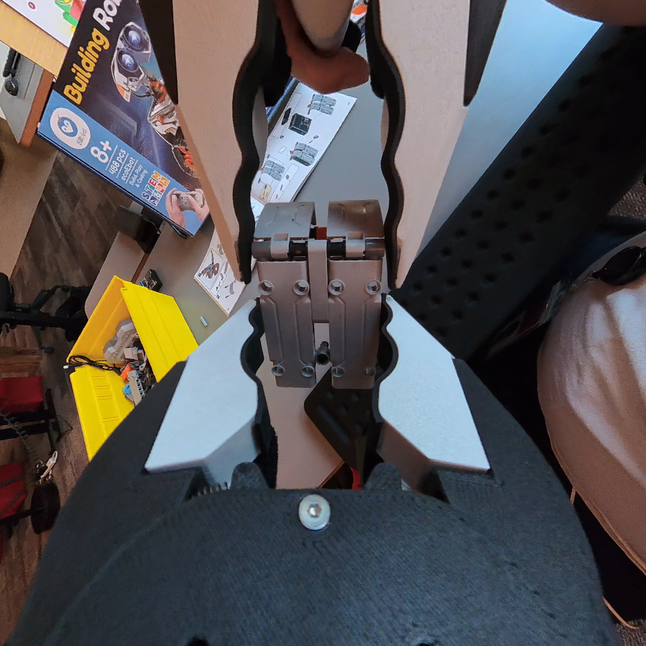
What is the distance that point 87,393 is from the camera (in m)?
0.482

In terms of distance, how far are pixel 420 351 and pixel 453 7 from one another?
0.099 meters

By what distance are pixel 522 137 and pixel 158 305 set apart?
0.539 meters

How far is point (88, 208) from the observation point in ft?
8.703

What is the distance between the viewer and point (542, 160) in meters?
0.236

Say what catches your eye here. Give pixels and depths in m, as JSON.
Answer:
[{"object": "blue kit box", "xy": [115, 140], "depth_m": 0.384}, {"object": "instruction booklet", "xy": [307, 140], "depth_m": 0.399}, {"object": "grey table", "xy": [349, 168], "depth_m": 0.359}, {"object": "black perforated mat", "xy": [524, 227], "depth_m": 0.238}, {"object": "black pin", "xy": [322, 351], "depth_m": 0.139}]

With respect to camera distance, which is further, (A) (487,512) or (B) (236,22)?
(B) (236,22)

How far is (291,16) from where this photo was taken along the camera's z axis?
0.109 m

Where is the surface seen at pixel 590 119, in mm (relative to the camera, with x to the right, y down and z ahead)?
(220, -167, 223)

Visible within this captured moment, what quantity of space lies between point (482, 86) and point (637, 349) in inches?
11.39

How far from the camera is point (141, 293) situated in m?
0.461

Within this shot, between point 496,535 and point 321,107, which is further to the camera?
point 321,107

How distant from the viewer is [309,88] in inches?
16.02

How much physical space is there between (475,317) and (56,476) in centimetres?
345.6

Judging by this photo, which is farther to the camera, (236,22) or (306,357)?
(306,357)

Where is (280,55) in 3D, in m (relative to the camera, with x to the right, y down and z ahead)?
(-0.017, -0.109, 0.110)

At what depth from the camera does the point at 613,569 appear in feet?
0.834

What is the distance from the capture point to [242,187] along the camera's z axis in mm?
103
